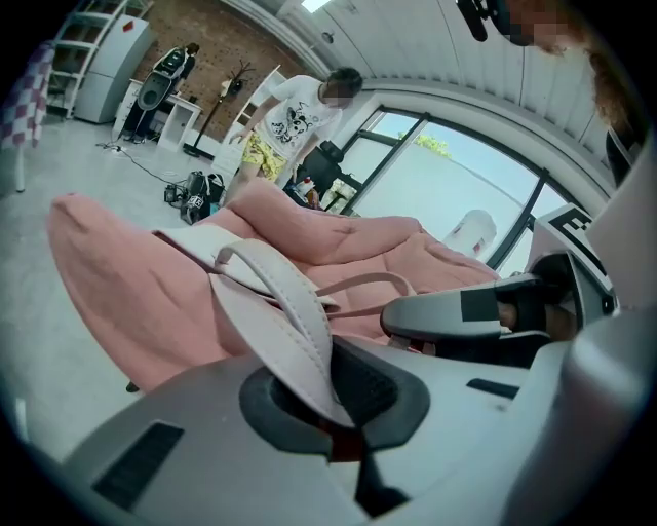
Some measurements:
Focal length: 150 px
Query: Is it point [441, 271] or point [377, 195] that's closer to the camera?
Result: point [441, 271]
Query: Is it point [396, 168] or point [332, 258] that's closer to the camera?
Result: point [332, 258]
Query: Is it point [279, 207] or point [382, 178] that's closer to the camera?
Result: point [279, 207]
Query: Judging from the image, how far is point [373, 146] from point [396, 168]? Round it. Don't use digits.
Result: sixty-nine centimetres
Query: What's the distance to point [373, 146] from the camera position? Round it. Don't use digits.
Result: two hundred thirty-one centimetres
